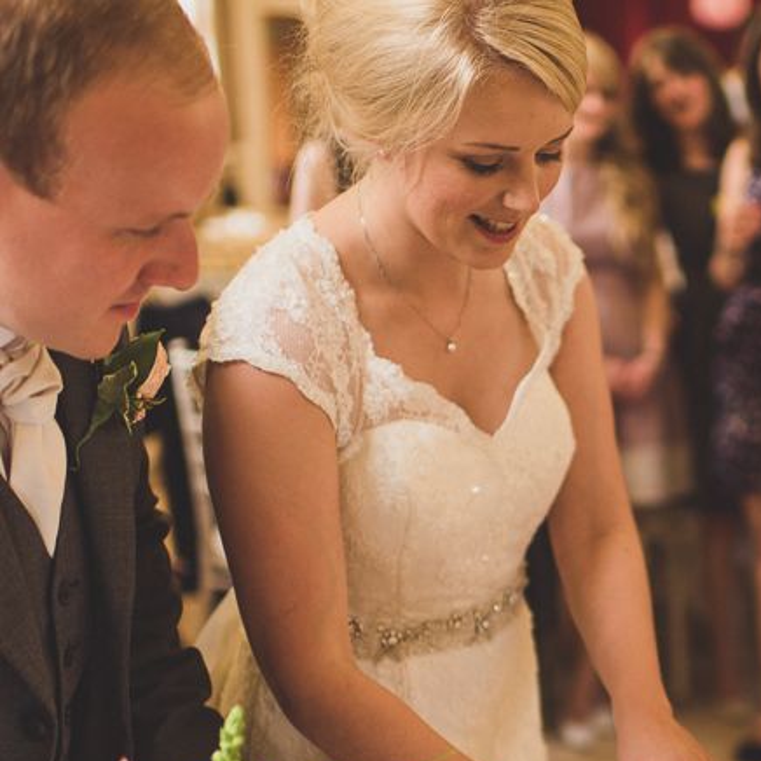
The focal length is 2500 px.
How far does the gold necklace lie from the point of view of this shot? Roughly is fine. Roughly 2.2 metres from the viewpoint.
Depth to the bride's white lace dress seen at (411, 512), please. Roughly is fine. The depth is 2.2 metres.
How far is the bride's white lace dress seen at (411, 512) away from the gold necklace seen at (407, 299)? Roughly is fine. Around 0.2 metres.
